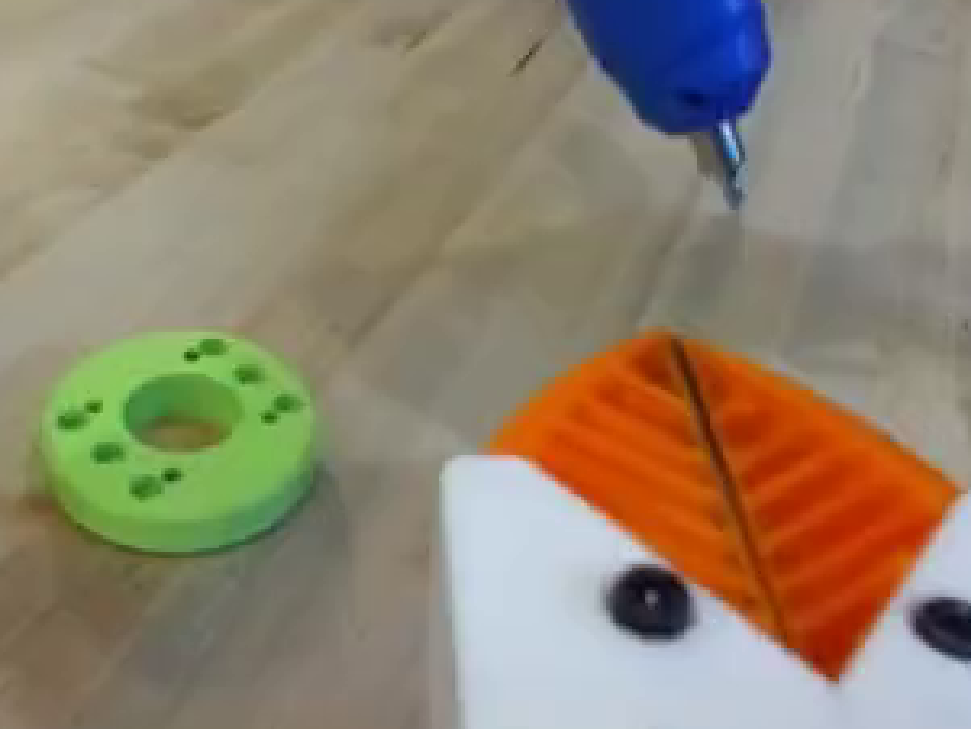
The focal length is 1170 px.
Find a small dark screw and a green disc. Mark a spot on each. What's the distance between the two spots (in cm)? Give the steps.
Small dark screw: pixel (646, 595), depth ≈ 11.3 cm
Green disc: pixel (175, 433), depth ≈ 39.3 cm
Difference in the image plane ≈ 9.8 cm
Depth difference = 39.3 − 11.3 = 28.0 cm
Straight-line distance = √(difference in the image plane² + depth difference²) = √(9.8² + 28.0²) = 29.7 cm
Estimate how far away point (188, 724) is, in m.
0.31
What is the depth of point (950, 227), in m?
0.57
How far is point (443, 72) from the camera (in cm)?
64.2
